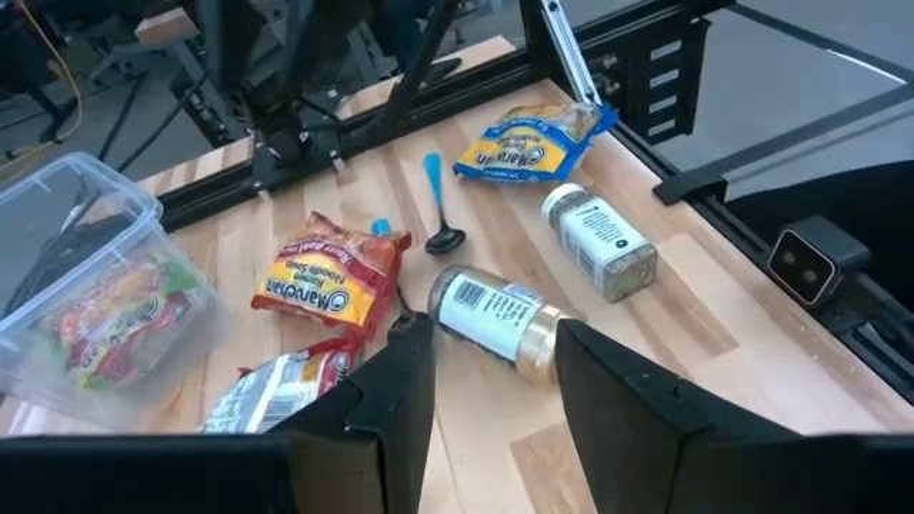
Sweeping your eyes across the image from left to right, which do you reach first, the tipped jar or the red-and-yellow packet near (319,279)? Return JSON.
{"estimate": "the red-and-yellow packet"}
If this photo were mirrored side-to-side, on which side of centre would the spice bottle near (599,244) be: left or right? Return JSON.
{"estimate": "left"}
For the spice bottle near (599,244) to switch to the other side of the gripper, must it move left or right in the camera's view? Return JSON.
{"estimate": "left"}
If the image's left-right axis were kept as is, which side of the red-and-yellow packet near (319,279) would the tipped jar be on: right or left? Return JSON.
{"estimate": "right"}
